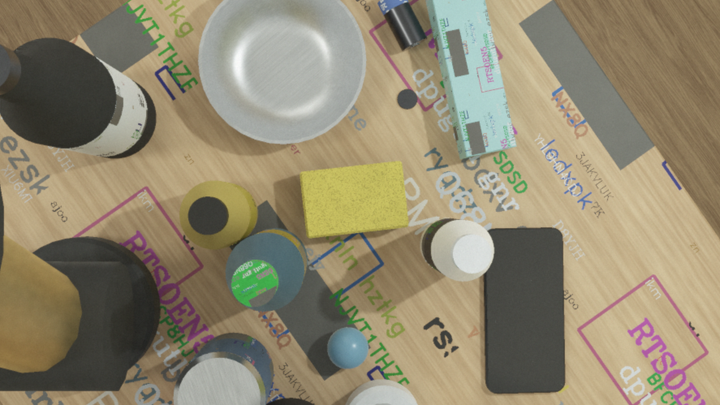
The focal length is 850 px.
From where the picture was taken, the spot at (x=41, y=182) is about 78 centimetres away.
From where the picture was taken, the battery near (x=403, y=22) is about 77 centimetres away.
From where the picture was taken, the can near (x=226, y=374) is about 68 centimetres away.
